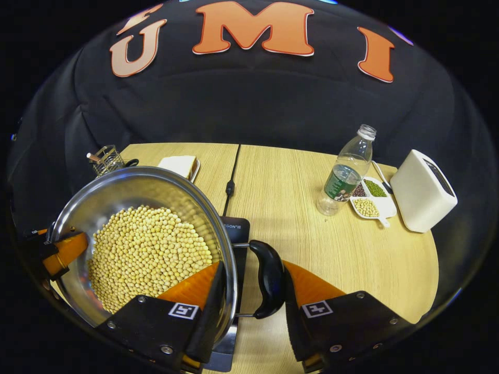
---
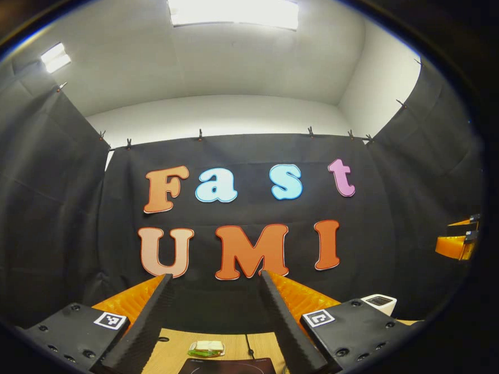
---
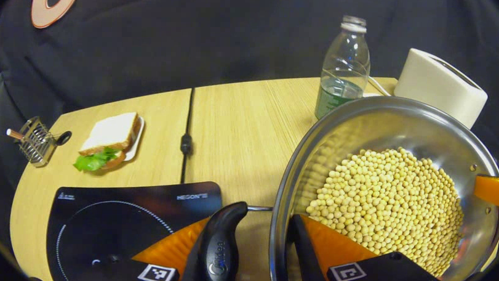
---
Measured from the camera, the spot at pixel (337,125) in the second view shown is 218.8 cm away.
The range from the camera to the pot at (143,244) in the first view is 16.1 cm.
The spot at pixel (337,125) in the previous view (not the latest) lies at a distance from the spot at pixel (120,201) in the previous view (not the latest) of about 266.5 cm.
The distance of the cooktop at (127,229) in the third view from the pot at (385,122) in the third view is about 31.4 cm.
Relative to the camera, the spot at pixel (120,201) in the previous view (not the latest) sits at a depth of 83.7 cm.
